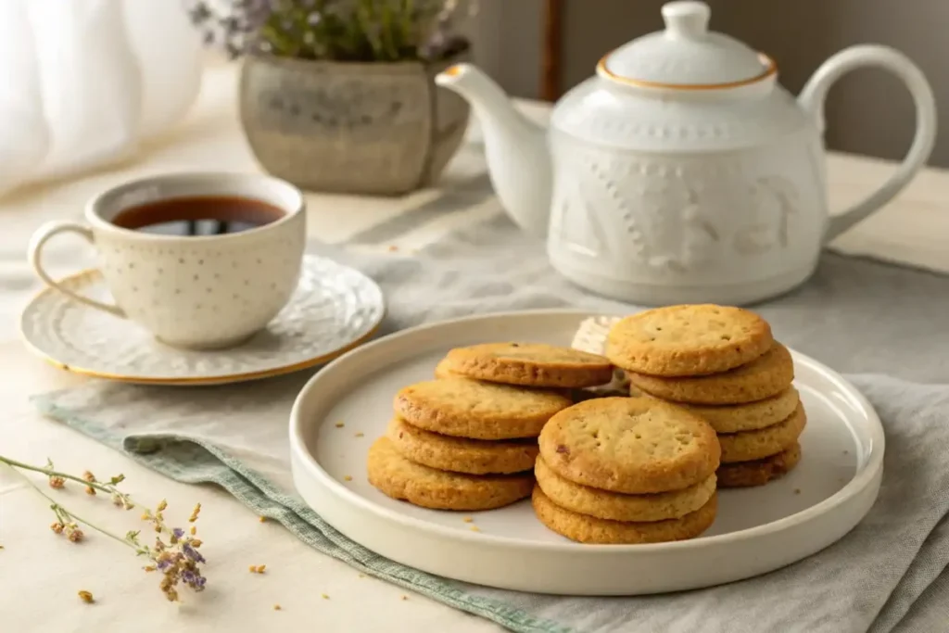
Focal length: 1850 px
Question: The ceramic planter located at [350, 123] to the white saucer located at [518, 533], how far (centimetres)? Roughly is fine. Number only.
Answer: 42

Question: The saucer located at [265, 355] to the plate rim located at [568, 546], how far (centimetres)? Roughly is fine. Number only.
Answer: 24

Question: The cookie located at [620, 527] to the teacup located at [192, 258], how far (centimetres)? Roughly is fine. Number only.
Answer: 25

